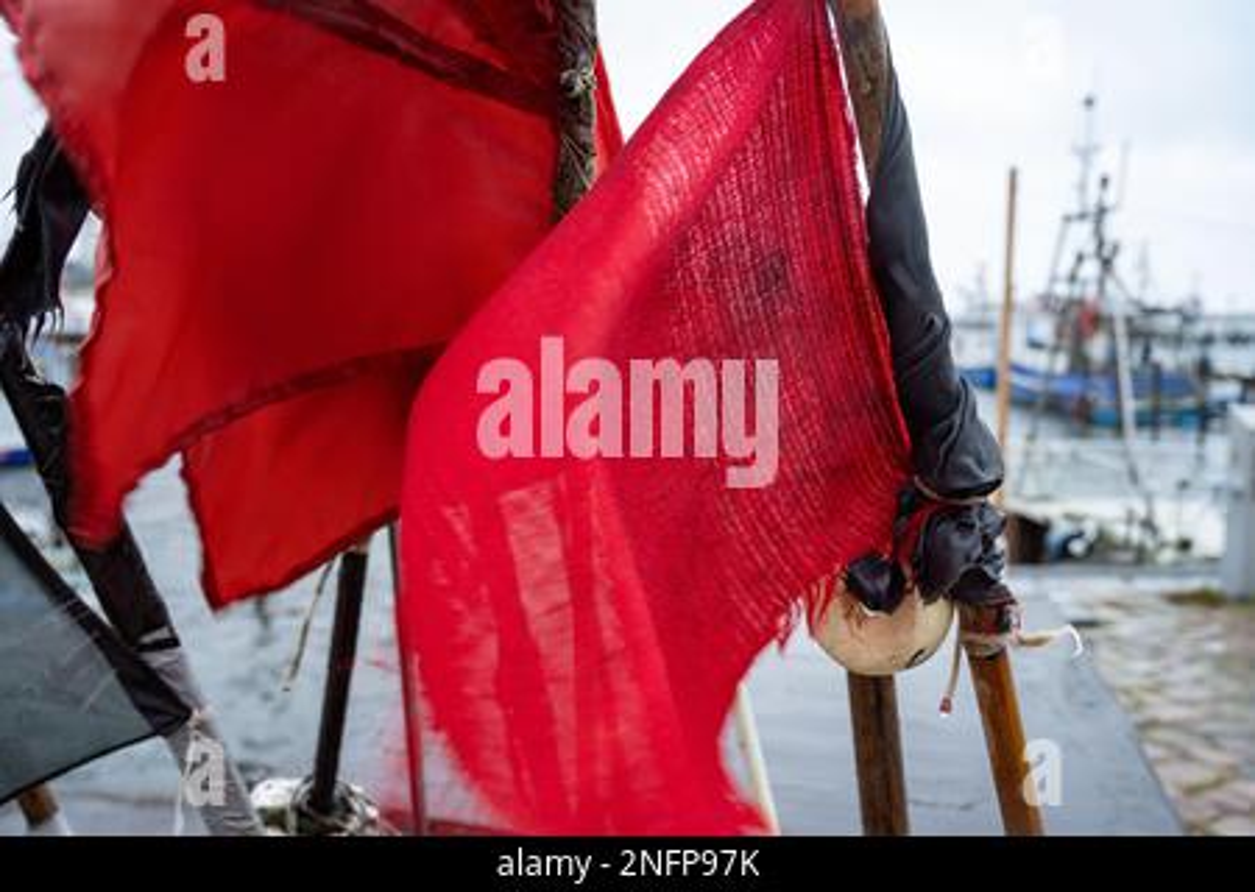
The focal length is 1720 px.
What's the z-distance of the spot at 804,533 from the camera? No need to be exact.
42 in.
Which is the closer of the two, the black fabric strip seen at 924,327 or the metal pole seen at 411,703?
The black fabric strip.
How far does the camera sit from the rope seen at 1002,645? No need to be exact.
46 in.
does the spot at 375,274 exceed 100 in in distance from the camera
No.
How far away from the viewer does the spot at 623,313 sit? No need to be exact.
38 in.
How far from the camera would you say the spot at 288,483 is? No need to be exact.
54 in.
